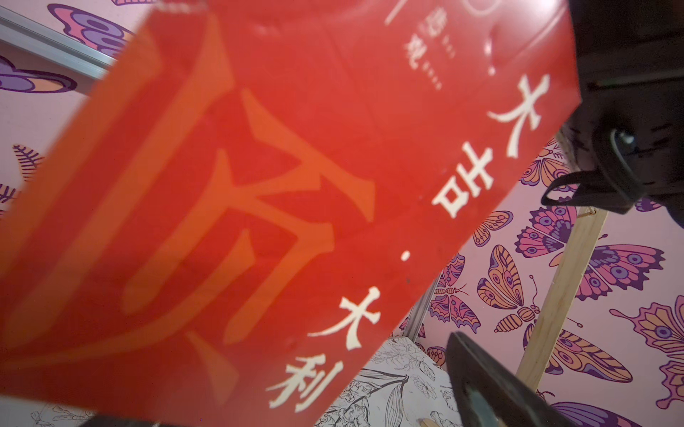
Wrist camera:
the spot at pixel (511, 377) depth from viewpoint (cm): 6.9
the spot at pixel (384, 51) distance from viewpoint (cm): 5.4
the spot at pixel (494, 305) ↔ the spot at pixel (511, 377) distance (cm): 77.2
distance camera to the spot at pixel (516, 236) (cm): 67.2
lens-to-spot at pixel (346, 149) distance (cm): 5.7
